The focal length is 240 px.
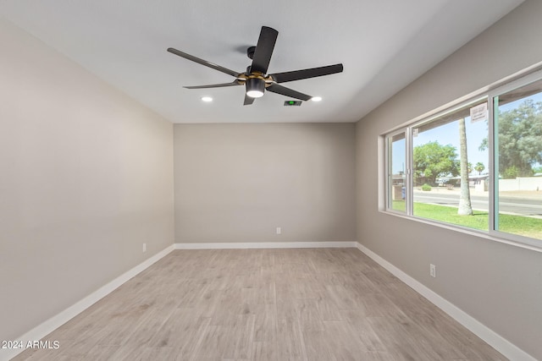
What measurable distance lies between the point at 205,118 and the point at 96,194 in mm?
2243

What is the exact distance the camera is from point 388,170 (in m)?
3.72

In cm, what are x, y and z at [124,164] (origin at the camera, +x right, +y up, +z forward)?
(-190, 21, 307)

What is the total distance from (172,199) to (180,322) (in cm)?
278

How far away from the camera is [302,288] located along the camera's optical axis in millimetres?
2783

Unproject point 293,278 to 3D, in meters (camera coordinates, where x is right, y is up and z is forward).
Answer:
(0.29, -1.28, 3.09)

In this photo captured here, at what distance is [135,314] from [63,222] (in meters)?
1.09

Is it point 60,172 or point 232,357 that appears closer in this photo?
point 232,357

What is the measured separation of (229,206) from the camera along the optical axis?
4.61 m

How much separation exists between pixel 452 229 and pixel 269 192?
2.98 metres

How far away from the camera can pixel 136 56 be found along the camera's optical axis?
7.15 feet

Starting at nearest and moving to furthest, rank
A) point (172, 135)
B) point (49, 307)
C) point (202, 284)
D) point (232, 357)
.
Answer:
point (232, 357) → point (49, 307) → point (202, 284) → point (172, 135)

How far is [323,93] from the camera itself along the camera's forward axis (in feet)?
10.2

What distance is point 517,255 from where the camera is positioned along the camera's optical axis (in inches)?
63.8

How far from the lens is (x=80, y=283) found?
7.64 feet

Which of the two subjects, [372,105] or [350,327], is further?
[372,105]

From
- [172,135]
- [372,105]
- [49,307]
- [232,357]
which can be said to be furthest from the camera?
[172,135]

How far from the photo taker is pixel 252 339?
6.21ft

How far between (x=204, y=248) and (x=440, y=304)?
3699mm

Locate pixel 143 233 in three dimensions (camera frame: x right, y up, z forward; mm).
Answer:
(-1890, -791, 3504)

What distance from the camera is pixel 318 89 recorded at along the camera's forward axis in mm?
2951

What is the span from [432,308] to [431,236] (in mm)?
694

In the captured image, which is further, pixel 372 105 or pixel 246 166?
pixel 246 166
